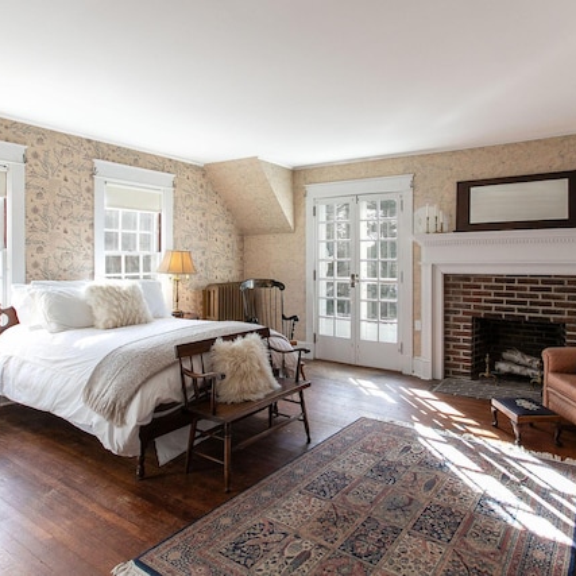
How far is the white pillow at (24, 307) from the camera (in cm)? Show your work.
Edges: (22, 283), (23, 325)
Actual size ~ 34.7 cm
Size in the image = sqrt((23 - 22)**2 + (325 - 283)**2) = 42 px
Focal length ~ 460 px
Depth = focal length * actual size / size in the image = 460 * 34.7 / 42 = 380.0 cm
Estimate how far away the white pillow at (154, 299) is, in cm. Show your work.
Edges: (148, 279), (161, 318)
Actual size ~ 40.9 cm
Size in the image = sqrt((161 - 148)**2 + (318 - 279)**2) = 41 px
Depth = focal length * actual size / size in the image = 460 * 40.9 / 41 = 458.9 cm
